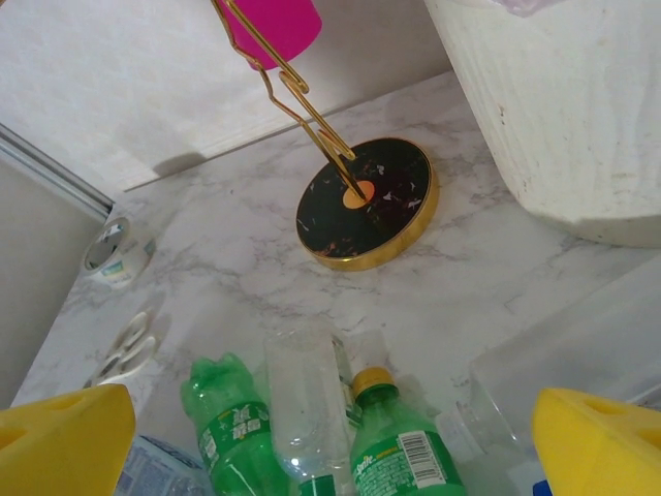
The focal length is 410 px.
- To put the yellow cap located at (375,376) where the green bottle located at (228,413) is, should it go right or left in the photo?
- left
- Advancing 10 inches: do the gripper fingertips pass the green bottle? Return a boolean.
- true
